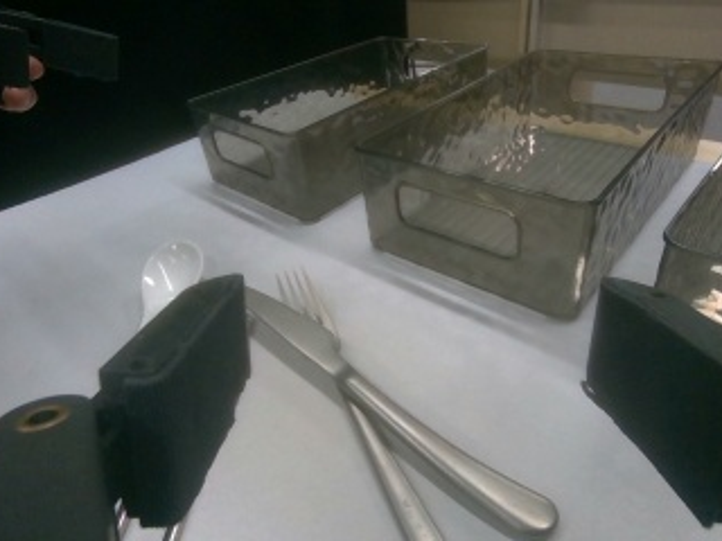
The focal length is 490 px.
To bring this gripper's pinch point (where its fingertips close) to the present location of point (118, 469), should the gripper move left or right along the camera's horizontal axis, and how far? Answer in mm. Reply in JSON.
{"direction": "left", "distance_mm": 43}

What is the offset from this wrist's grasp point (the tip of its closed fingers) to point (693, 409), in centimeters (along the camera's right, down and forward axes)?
(3.8, 1.2, -4.0)

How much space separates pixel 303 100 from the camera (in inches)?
20.59

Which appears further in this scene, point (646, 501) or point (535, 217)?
point (535, 217)

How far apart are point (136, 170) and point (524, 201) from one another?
0.430 meters

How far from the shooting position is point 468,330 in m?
0.277

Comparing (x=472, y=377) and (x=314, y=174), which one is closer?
(x=472, y=377)

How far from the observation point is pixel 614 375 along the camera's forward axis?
0.091 meters

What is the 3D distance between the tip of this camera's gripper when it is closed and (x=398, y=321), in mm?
179

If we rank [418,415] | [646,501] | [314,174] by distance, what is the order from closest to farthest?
[646,501] → [418,415] → [314,174]

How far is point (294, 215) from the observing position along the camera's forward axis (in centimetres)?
39.8

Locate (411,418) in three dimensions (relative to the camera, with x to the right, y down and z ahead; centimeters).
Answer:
(2.4, 6.9, 22.7)

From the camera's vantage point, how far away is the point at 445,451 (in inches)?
8.40

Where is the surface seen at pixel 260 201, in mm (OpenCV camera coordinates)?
(-87, -60, 431)

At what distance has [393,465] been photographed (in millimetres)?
213

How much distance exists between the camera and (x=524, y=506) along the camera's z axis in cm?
19.0

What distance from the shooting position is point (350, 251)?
1.166 ft

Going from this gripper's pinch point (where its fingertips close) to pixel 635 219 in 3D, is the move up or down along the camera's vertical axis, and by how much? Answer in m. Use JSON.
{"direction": "up", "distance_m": 0.041}

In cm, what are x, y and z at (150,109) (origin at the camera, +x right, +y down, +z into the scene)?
(-33.2, -25.5, 77.8)

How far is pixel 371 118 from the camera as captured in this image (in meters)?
0.395

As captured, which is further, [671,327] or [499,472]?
[499,472]

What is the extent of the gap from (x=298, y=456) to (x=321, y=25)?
87.0cm

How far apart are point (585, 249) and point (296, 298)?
0.175 m

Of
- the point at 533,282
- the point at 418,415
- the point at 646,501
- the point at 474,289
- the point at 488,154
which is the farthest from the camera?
the point at 488,154

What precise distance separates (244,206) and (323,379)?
22.0cm

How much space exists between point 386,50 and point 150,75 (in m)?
0.398

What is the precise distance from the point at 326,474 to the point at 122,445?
16.9 centimetres
